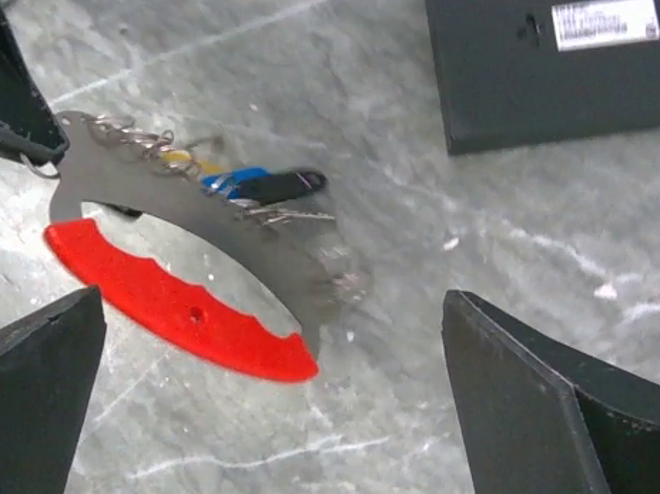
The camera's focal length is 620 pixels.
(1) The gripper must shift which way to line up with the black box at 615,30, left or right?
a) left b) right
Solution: b)
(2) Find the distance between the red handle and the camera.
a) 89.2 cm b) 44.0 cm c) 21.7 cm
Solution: c)
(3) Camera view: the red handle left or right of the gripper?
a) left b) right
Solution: a)
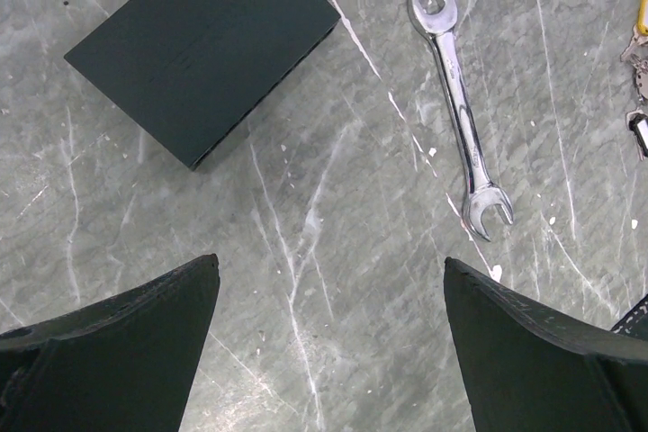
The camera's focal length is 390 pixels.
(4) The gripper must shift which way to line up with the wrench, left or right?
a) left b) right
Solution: b)
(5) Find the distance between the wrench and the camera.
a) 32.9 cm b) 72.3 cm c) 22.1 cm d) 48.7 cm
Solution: a)
